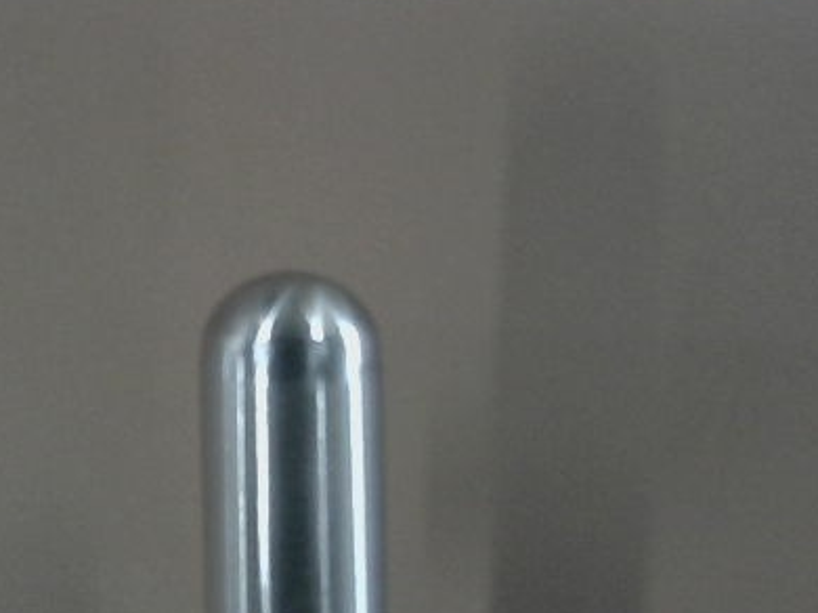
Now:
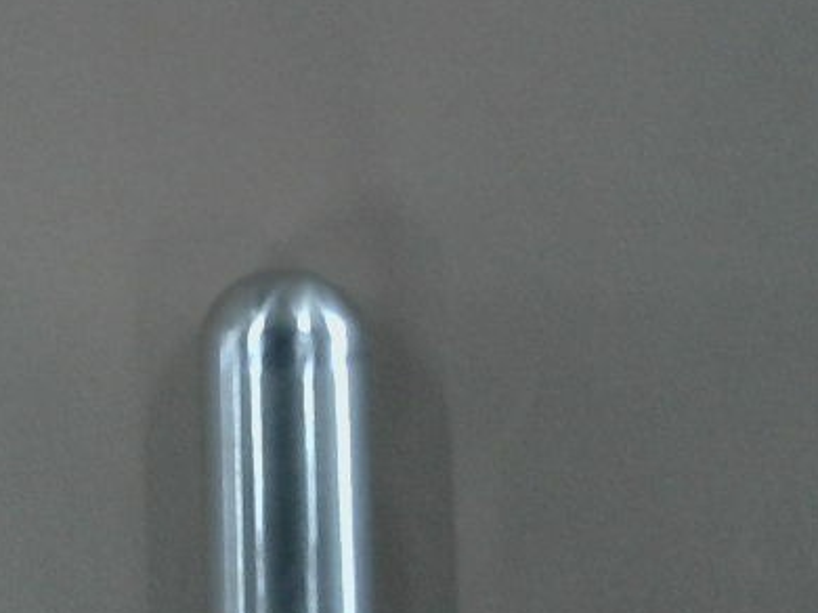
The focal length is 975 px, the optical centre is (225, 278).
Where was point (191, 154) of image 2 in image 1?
[481, 222]
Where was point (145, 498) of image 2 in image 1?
[427, 475]
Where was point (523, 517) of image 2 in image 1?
[712, 506]
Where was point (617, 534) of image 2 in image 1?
[781, 524]
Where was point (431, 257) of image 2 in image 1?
[654, 309]
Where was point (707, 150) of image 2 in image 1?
out of view
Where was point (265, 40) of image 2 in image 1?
[541, 144]
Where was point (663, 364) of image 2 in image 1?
out of view
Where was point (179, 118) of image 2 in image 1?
[474, 195]
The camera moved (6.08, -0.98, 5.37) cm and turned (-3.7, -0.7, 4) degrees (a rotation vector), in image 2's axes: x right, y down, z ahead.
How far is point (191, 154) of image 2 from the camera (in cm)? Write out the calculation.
In image 1: (481, 222)
Lens distortion: small
With the camera's turn undone = (481, 222) rotated by (3.7, 0.7, -4) degrees = (489, 140)
Shift in x = 489 - 191 = 298 px
Pixels from centre = 489 - 225 = 264 px
Depth = (focal length * move right - pixels from centre * move ahead) / shift = (975 * 6.08 - 264 * 5.37) / 298 = (5928 - 1417.68) / 298 = 4510.32 / 298 = 15.1 cm
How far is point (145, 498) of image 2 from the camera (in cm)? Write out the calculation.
In image 1: (427, 475)
Lens distortion: small
With the camera's turn undone = (427, 475) rotated by (3.7, 0.7, -4) degrees = (448, 396)
Shift in x = 448 - 145 = 303 px
Pixels from centre = 448 - 225 = 223 px
Depth = (focal length * move right - pixels from centre * move ahead) / shift = (975 * 6.08 - 223 * 5.37) / 303 = (5928 - 1197.51) / 303 = 4730.49 / 303 = 15.6 cm
